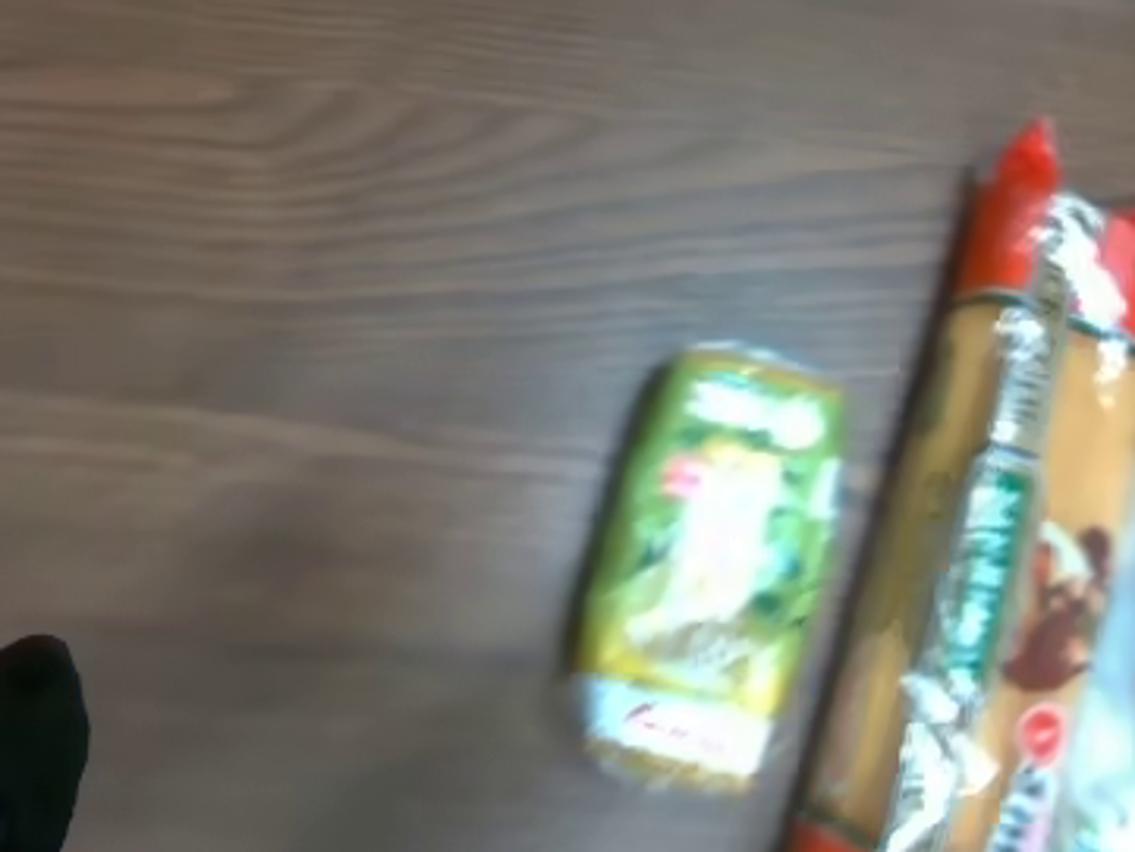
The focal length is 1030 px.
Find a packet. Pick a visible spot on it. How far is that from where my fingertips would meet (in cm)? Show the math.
Where the fingertips would meet: at (590, 697), depth ~ 9.5 cm
Packet: at (929, 793), depth ~ 30.8 cm
Forward = object depth - fingertip depth = 30.8 - 9.5 = 21.3 cm
Right of the fingertips ~ 10.0 cm
Down from the fingertips ~ 10.5 cm
Total distance = sqrt(forward**2 + right**2 + down**2) = sqrt(21.3**2 + 10.0**2 + 10.5**2) = 25.8 cm
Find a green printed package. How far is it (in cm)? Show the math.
Position in the image: (718, 526)
Edge pixels: (651, 777), (767, 356)
Span in pixels = sqrt((767 - 651)**2 + (777 - 356)**2) = 437 px
True span ~ 13.5 cm
Distance from the camera = focal length * true span / span in pixels = 1030 * 13.5 / 437 = 31.8 cm
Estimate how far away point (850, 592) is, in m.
0.360
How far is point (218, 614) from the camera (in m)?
0.341
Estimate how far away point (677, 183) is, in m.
0.382
